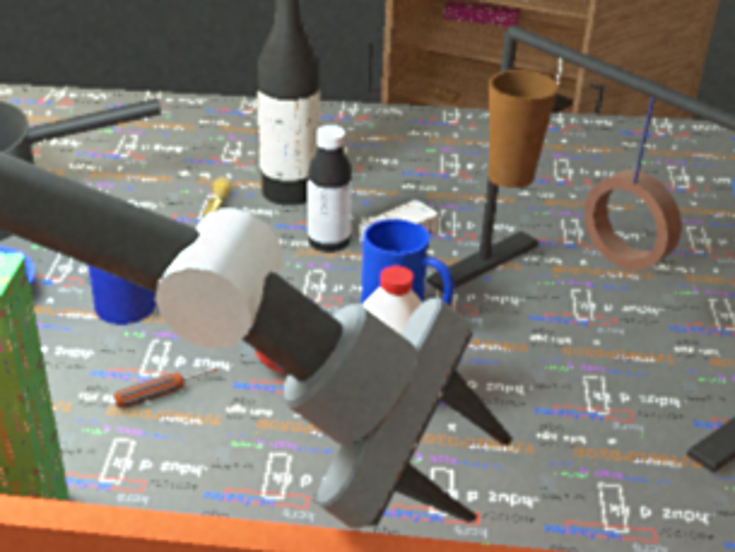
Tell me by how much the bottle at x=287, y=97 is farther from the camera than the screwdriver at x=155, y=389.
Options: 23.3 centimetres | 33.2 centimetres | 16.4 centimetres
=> 23.3 centimetres
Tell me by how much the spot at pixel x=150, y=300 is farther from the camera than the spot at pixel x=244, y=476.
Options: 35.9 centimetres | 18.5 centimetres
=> 18.5 centimetres
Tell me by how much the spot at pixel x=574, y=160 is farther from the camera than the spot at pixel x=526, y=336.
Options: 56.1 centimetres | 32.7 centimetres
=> 32.7 centimetres
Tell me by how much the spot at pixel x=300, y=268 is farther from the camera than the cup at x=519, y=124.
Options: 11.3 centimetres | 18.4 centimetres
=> 18.4 centimetres
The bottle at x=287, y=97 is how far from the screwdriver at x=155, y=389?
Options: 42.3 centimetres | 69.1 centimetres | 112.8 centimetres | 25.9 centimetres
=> 42.3 centimetres
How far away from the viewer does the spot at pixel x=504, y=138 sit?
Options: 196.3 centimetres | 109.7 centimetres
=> 109.7 centimetres
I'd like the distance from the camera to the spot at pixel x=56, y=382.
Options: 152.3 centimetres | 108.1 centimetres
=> 108.1 centimetres
